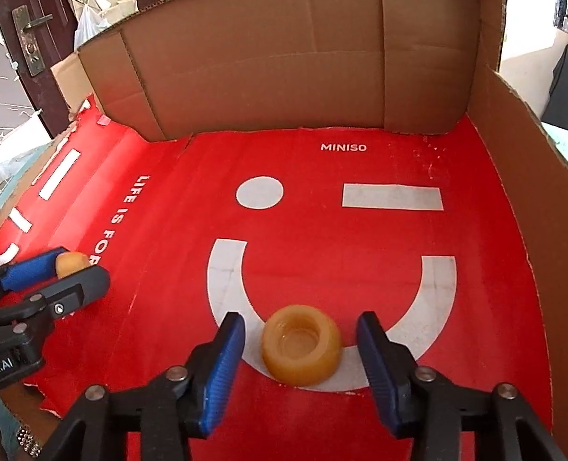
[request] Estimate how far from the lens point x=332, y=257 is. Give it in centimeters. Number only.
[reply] 15.7
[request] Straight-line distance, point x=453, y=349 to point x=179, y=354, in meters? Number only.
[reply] 0.134
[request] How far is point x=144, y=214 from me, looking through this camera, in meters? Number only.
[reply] 0.205
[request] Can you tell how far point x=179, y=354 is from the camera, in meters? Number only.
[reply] 0.132
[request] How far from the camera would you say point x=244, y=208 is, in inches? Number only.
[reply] 7.4
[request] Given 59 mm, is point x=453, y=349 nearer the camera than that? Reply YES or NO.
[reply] NO
